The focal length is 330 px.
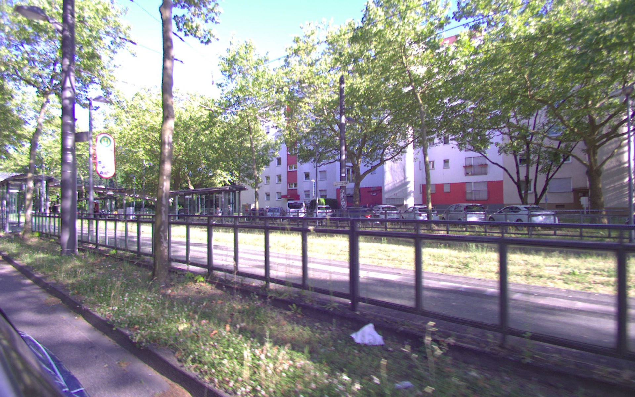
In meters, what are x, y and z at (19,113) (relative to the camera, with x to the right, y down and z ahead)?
(-20.09, -5.55, 22.63)

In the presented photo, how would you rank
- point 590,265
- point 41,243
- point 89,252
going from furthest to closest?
1. point 41,243
2. point 89,252
3. point 590,265

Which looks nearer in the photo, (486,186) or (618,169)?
(618,169)

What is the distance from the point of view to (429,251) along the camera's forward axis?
985 cm

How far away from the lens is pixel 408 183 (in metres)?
37.2

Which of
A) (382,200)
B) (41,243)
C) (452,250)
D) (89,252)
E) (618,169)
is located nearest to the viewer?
(89,252)

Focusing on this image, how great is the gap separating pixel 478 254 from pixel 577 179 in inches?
1225

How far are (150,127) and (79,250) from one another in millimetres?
21304

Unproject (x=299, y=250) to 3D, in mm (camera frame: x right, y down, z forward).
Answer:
(-418, 1650, 10566)

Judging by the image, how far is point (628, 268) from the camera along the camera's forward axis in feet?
22.9

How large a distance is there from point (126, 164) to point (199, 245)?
107 feet

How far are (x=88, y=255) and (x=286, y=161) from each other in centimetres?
4545

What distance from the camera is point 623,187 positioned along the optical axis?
88.5 feet

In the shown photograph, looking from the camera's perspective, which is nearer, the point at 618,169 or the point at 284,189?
the point at 618,169

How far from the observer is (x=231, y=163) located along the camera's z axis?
42.4 meters

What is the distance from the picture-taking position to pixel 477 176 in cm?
3701

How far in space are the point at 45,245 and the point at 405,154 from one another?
3340cm

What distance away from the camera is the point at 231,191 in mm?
24124

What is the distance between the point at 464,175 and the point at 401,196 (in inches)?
299

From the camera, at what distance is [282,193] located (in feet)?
175

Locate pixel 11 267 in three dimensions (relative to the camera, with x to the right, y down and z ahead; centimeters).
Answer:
(-757, 170, 831)

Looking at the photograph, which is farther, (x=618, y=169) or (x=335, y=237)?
(x=618, y=169)

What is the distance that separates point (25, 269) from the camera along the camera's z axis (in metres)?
7.36
